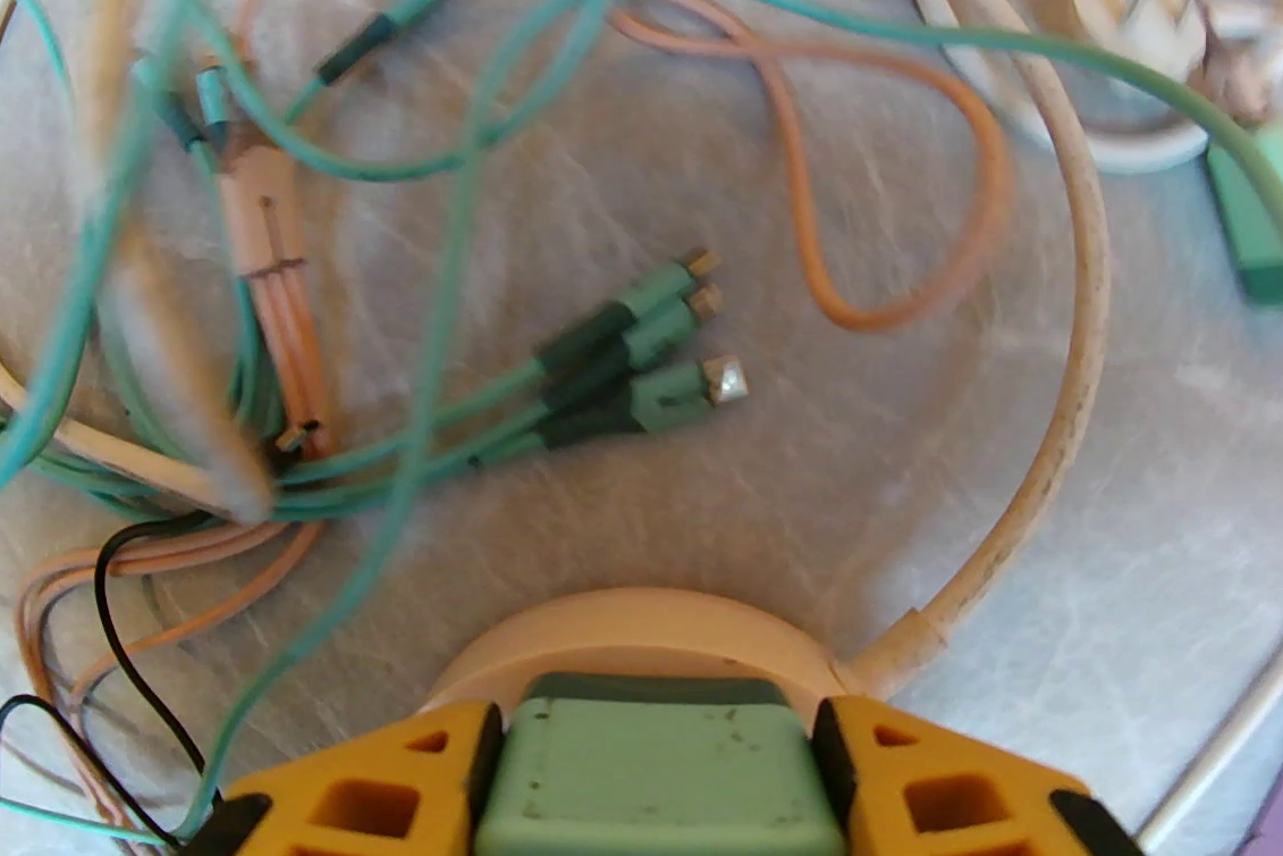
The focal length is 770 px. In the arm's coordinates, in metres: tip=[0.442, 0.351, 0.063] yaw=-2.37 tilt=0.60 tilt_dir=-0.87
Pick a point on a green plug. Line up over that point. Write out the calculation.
Green plug: at (643, 806)
Going straight down, the gripper lands at: (652, 716)
Offset right in the image ≈ -0.003 m
Offset up in the image ≈ -0.001 m
Image right, in the arm's axes = (cos(yaw), sin(yaw)) = (cos(-2.37), sin(-2.37)) = (-0.717, -0.697)
Image up, in the arm's axes = (-sin(yaw), cos(yaw)) = (0.697, -0.717)
Move = offset right × image right + offset up × image up = -0.003 × (-0.717, -0.697) + (-0.001) × (0.697, -0.717) = (0.001, 0.003) m
Target = tip + move = (0.442, 0.351) + (0.001, 0.003) = (0.443, 0.354) m
Length of the move = √(0.001² + 0.003²) = 0.003 m
Already lined up (within 0.02 m)? 0.003 < 0.02, so yes
